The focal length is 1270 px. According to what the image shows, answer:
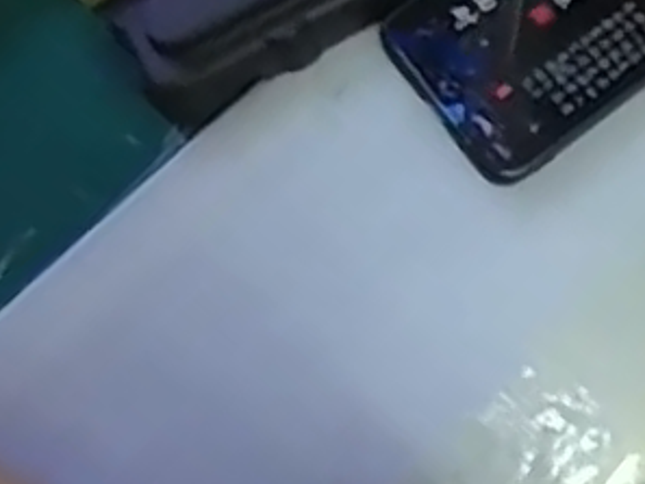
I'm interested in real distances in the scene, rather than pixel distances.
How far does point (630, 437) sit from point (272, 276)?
135mm

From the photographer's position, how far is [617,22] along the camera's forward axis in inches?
17.20

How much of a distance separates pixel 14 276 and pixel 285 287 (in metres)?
0.101

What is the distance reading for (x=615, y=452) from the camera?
1.390 ft

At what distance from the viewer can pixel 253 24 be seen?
1.472ft

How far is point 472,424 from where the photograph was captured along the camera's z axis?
430 mm

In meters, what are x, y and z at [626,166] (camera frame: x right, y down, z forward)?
(0.105, -0.026, 0.433)

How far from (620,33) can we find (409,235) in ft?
0.338

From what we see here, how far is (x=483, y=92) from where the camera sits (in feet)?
1.441

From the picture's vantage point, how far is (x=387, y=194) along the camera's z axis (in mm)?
448

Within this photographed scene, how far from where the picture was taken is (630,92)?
1.428ft

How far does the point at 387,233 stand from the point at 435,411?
0.063 metres

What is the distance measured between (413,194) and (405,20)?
6.2cm

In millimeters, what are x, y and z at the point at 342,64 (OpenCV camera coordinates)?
(7, -63, 454)

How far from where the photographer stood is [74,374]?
461 millimetres

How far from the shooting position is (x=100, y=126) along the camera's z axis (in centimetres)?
53.6

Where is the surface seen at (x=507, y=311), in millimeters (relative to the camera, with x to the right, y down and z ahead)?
(63, 24, 434)
